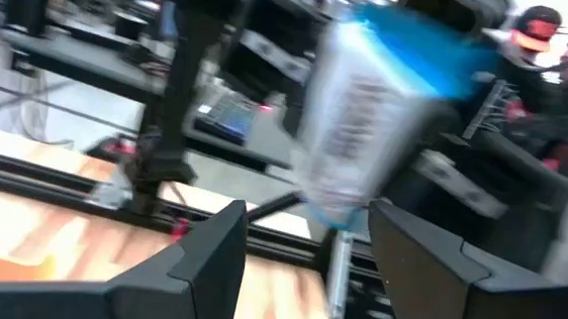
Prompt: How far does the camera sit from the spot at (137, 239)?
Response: About 548 mm.

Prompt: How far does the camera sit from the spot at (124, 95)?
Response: About 860 mm.

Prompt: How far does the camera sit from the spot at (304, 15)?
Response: About 176 mm.

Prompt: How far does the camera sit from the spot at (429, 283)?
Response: About 71 mm.

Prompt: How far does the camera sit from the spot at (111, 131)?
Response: About 2763 mm.

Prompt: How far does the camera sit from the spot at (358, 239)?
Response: About 781 mm.

